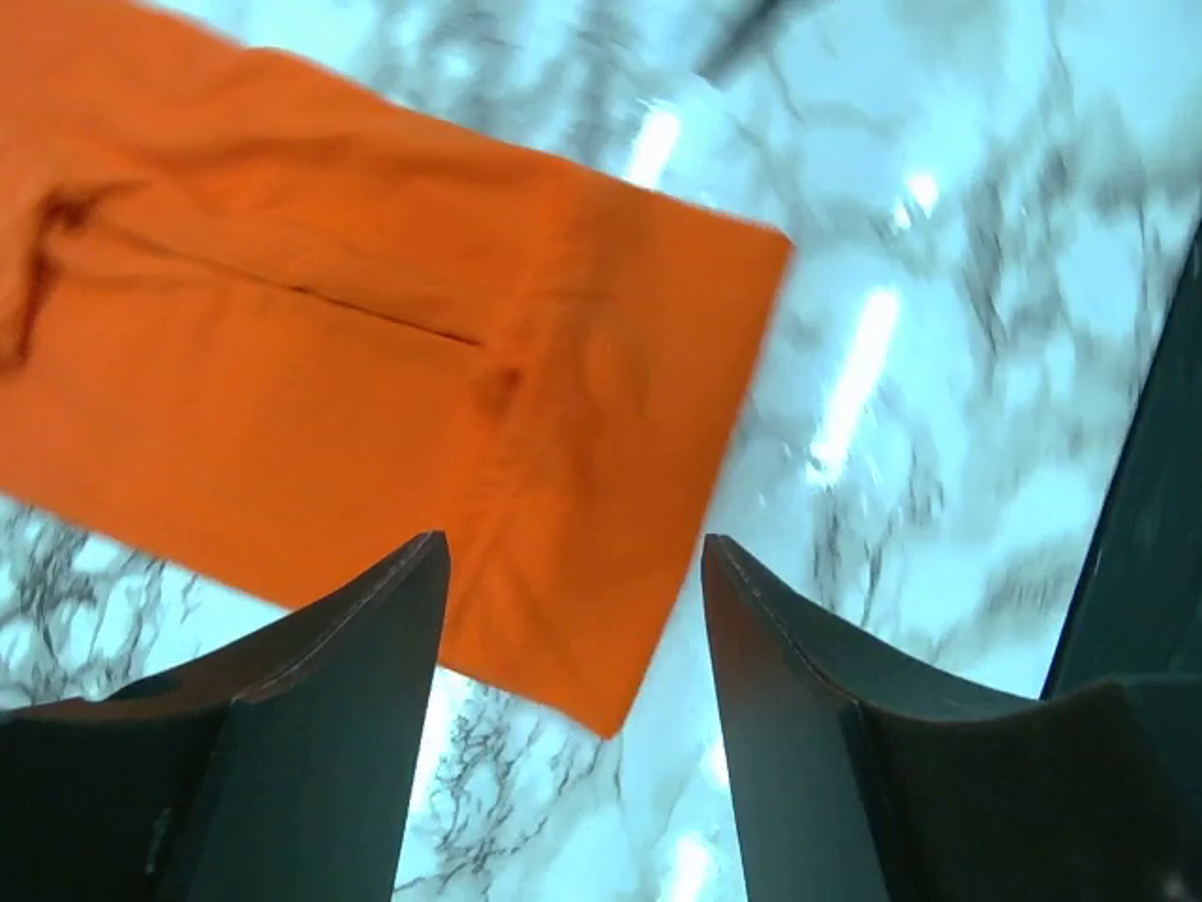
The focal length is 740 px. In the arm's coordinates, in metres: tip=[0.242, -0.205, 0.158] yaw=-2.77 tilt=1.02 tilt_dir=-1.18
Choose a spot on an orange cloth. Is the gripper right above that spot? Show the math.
Orange cloth: at (320, 324)
Where the gripper would land: (598, 559)
Error right in the image ~ -0.112 m
Error up in the image ~ 0.093 m
Image right, in the arm's axes = (cos(yaw), sin(yaw)) = (cos(-2.77), sin(-2.77)) = (-0.932, -0.363)
Image up, in the arm's axes = (-sin(yaw), cos(yaw)) = (0.363, -0.932)
Move = error right * image right + error up * image up = -0.112 * (-0.932, -0.363) + 0.093 * (0.363, -0.932) = (0.138, -0.046) m
Goal = tip + move = (0.242, -0.205) + (0.138, -0.046) = (0.380, -0.251) m
Length of the move = sqrt(0.138**2 + (-0.046)**2) = 0.145 m
Lined up (within 0.02 m)? 0.145 >= 0.02, so no
